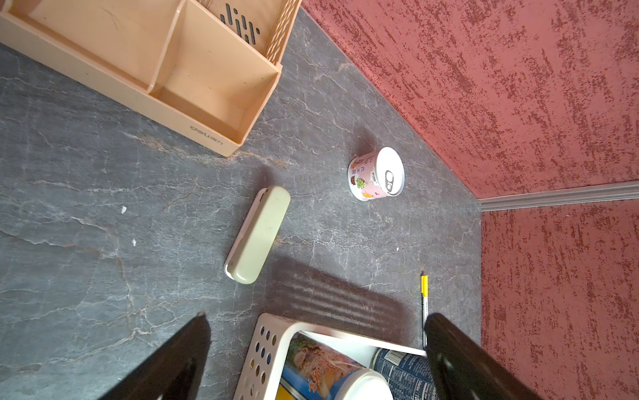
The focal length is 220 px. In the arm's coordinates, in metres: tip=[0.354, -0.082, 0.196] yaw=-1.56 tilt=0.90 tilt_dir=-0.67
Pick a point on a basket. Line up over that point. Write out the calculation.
Basket: pixel (274, 332)
Going straight down, the gripper lands at: (208, 276)
Error right in the image: about 0.052 m
Error up in the image: about -0.049 m
Image right, in the arm's axes = (cos(yaw), sin(yaw)) = (cos(-1.56), sin(-1.56)) = (0.011, -1.000)
Image up, in the arm's axes = (-sin(yaw), cos(yaw)) = (1.000, 0.011)
Move = error right * image right + error up * image up = 0.052 * (0.011, -1.000) + (-0.049) * (1.000, 0.011) = (-0.048, -0.053) m
Target = tip + move = (0.354, -0.082) + (-0.048, -0.053) = (0.306, -0.135) m
Distance to move = sqrt((-0.048)^2 + (-0.053)^2) = 0.072 m
Lined up before moving (within 0.02 m)? 0.072 >= 0.02, so no
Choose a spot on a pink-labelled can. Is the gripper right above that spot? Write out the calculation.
Pink-labelled can: pixel (376, 170)
Going straight down, the gripper lands at: (208, 276)
Error right in the image: about 0.210 m
Error up in the image: about 0.135 m
Image right, in the arm's axes = (cos(yaw), sin(yaw)) = (cos(-1.56), sin(-1.56)) = (0.011, -1.000)
Image up, in the arm's axes = (-sin(yaw), cos(yaw)) = (1.000, 0.011)
Move = error right * image right + error up * image up = 0.210 * (0.011, -1.000) + 0.135 * (1.000, 0.011) = (0.137, -0.209) m
Target = tip + move = (0.354, -0.082) + (0.137, -0.209) = (0.491, -0.291) m
Distance to move = sqrt(0.137^2 + (-0.209)^2) = 0.250 m
Lined up (within 0.02 m)? 0.250 >= 0.02, so no
